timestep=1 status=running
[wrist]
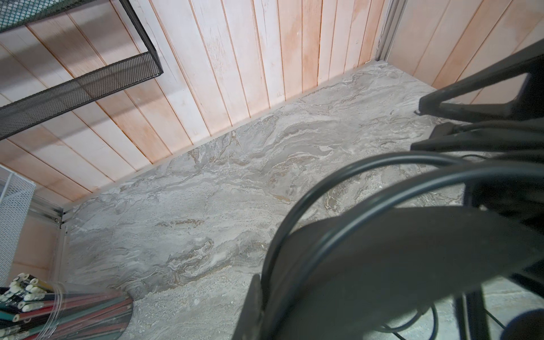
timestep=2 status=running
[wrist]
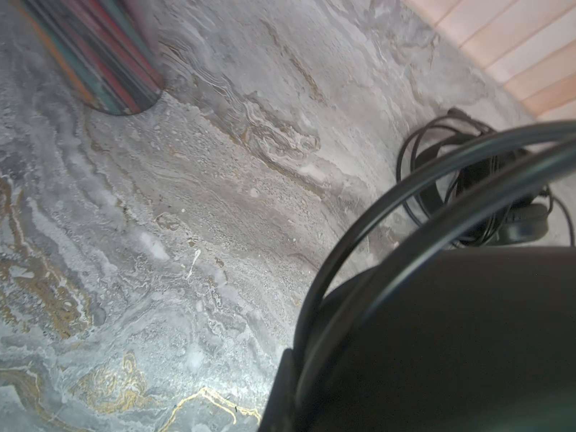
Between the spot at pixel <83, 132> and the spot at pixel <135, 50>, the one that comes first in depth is the spot at pixel <135, 50>.
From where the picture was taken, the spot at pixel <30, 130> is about 223 mm away.
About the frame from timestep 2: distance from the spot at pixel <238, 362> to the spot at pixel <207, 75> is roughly 295 mm
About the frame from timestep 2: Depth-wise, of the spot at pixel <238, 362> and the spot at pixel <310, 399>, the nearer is the spot at pixel <310, 399>.
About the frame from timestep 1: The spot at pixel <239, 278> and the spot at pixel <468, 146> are 379 mm apart.
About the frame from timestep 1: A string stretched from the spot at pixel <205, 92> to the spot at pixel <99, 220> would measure 425 mm.
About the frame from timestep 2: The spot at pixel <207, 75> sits 279 mm from the camera.
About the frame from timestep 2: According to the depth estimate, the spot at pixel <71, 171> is 229 mm from the camera.
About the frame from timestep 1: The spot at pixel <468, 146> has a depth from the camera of 127 mm.
